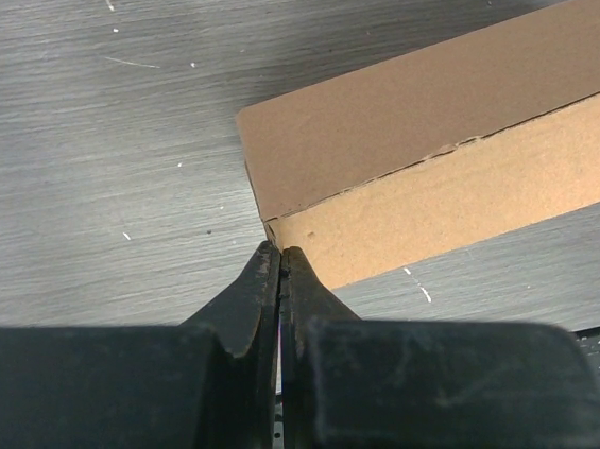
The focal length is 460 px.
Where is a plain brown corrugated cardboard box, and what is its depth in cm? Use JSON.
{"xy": [562, 108], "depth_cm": 14.8}
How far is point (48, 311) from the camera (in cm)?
36.2
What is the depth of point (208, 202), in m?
0.355
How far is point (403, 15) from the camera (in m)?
0.336
